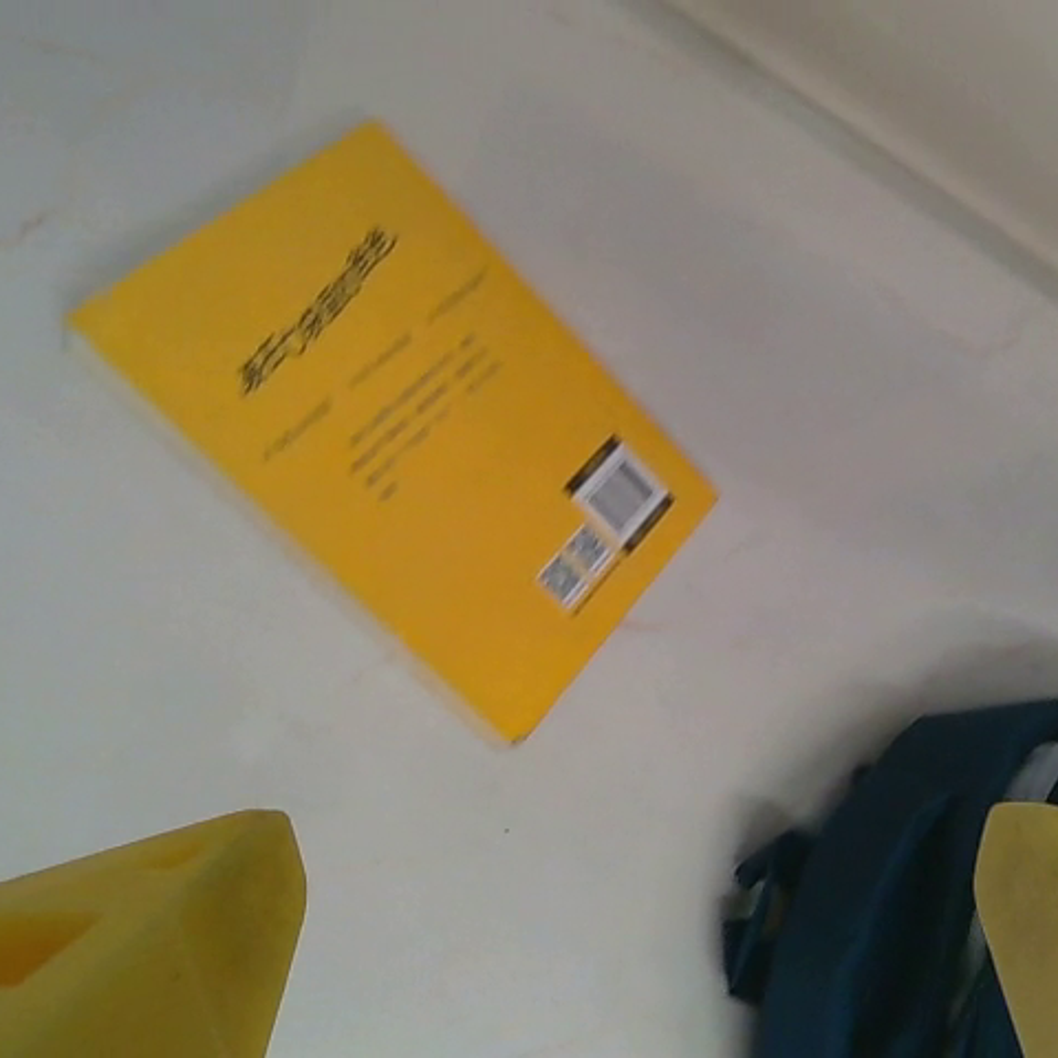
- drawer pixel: Not in frame
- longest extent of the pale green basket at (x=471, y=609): Not in the image
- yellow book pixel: (x=393, y=419)
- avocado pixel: No avocado in this image
